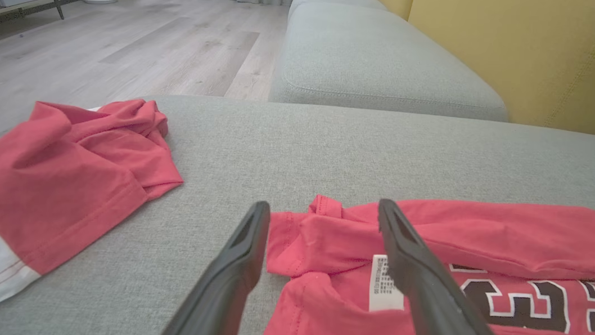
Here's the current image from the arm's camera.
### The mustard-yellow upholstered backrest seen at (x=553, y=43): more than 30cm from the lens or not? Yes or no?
Yes

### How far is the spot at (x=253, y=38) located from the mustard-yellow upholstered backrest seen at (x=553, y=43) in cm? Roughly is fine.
197cm

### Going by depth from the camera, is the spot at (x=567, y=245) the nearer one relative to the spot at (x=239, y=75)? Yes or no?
Yes

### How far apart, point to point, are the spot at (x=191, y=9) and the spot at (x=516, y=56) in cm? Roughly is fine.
298cm

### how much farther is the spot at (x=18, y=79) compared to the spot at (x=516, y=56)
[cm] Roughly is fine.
69cm

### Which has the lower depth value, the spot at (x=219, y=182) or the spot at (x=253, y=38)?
The spot at (x=219, y=182)

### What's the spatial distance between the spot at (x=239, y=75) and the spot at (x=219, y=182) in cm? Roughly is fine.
138cm

